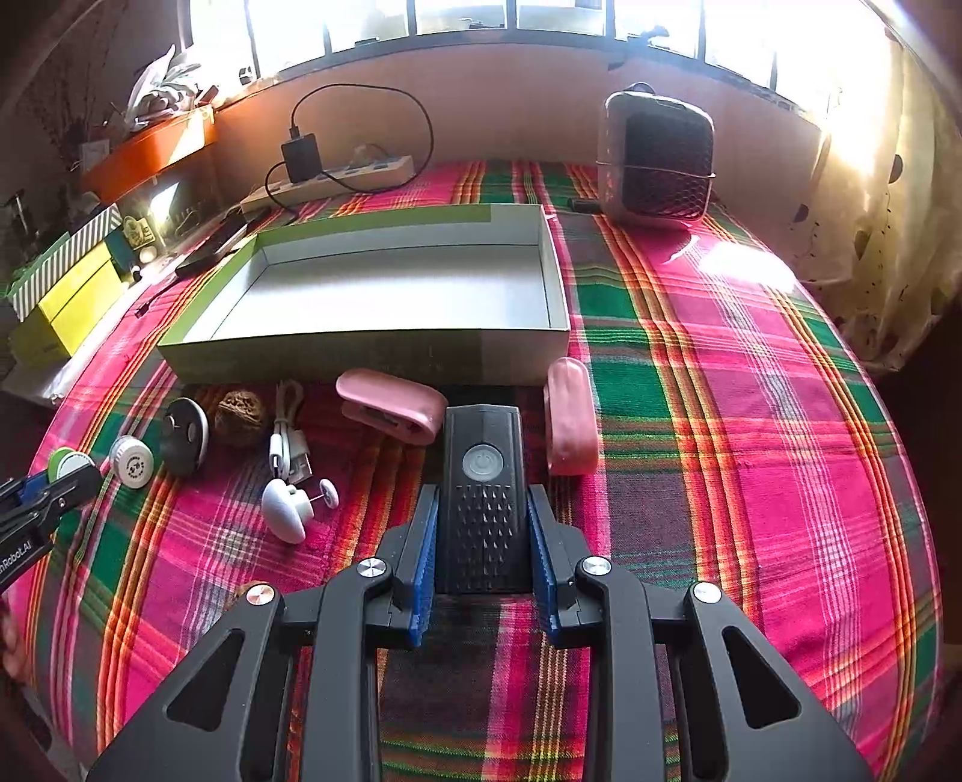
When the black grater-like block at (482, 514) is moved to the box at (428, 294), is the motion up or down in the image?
up

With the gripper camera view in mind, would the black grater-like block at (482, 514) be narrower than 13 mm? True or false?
False

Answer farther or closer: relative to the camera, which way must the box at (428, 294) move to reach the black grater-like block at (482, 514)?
closer

